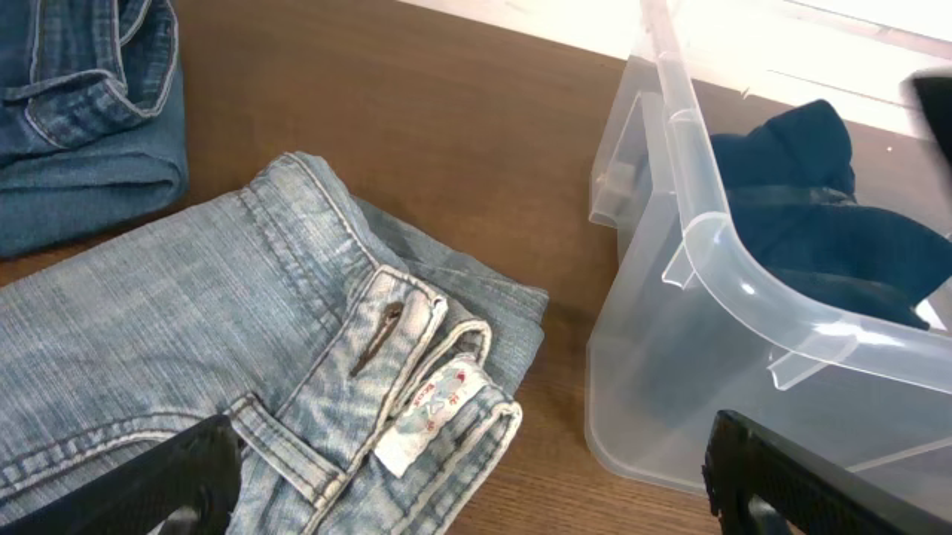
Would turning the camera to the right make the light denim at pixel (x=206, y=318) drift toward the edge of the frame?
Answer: yes
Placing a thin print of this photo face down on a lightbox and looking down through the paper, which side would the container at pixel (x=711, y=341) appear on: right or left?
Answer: left
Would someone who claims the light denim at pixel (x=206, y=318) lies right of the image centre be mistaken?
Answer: yes
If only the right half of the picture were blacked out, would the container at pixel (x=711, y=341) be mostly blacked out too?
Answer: yes
